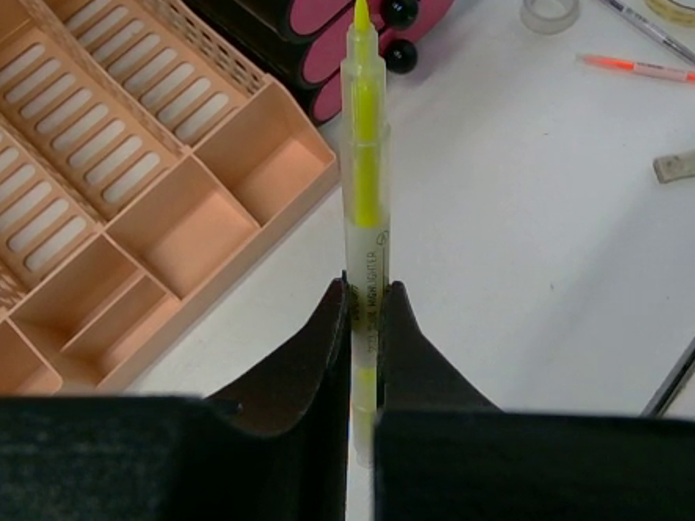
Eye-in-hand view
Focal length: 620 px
Looking at this photo, is the surface at x=513, y=65 or the surface at x=261, y=366 farther from where the picture was taken? Format: JSON
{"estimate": "surface at x=513, y=65"}
From the viewpoint of this shot, is the surface at x=691, y=101 under 100 cm away? Format: JSON
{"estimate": true}
I need the actual distance from the surface at x=691, y=101 to the surface at x=258, y=148, not the on-screen one. Give it in centimetres. Round it. Format: JSON
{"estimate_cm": 39}
How far is the surface at x=513, y=65 located from the surface at x=174, y=264 (centimetres)? Round it. Format: JSON
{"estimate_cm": 34}
Could you estimate how far the surface at x=83, y=63 is from the camera (centimetres)? Round it. Format: JSON
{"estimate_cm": 53}
Distance of the surface at x=258, y=148 from the lens (centimetres)? Round it. Format: JSON
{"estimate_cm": 50}
Where along the depth axis is the surface at x=96, y=350, counting from the camera (centimetres)? Round it. Format: JSON
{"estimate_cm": 47}
